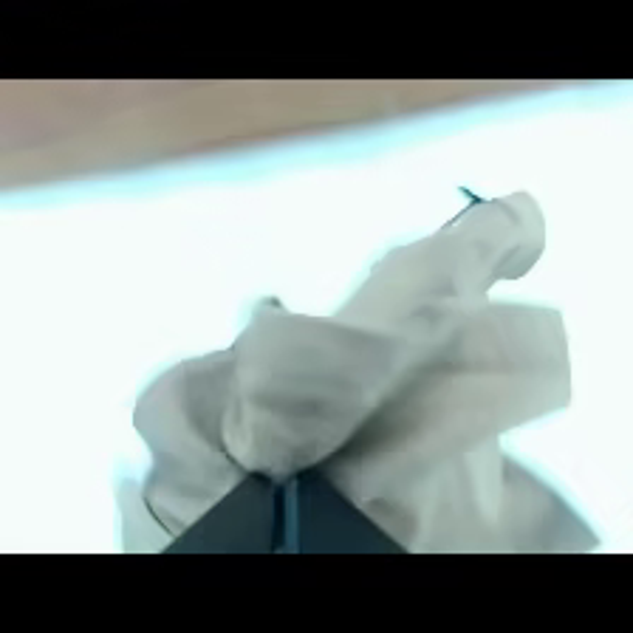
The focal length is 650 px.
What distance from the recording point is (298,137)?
50.2 centimetres

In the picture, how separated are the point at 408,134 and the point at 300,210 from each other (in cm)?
9.9

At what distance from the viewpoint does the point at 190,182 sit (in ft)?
1.672

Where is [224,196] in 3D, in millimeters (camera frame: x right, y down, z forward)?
(-38, -119, 495)

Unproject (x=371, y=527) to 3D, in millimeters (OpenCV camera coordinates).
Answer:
(21, 39, 143)

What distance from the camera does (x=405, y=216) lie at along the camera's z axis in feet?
1.536

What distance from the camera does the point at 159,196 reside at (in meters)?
0.509

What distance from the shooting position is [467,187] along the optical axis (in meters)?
0.464

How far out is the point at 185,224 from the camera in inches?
19.61

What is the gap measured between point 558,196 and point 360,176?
138 mm

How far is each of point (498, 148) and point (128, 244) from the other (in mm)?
284

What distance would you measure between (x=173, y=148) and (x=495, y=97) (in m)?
0.249

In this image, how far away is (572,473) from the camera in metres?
0.403

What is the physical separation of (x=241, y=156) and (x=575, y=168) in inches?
9.55

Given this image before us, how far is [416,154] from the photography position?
1.552ft

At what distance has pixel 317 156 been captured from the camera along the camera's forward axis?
49.5 centimetres

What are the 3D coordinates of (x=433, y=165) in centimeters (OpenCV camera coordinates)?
(11.4, -13.4, 46.6)

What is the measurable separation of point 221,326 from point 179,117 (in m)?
0.184
